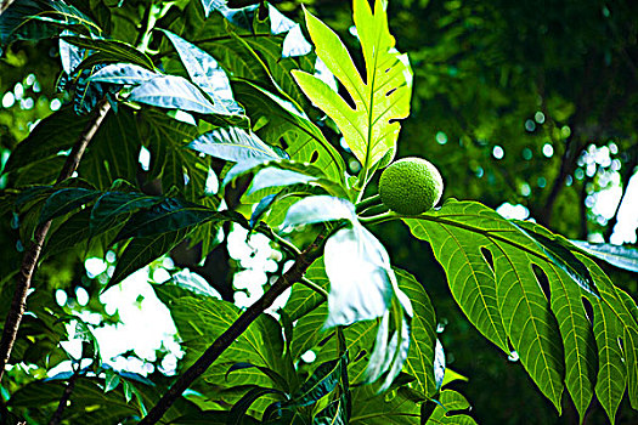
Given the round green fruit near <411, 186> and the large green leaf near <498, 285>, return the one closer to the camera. The round green fruit is closest.
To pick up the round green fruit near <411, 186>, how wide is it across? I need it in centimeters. Somewhere near 8.8 cm.
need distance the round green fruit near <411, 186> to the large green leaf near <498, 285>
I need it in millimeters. The distance is about 303 mm.
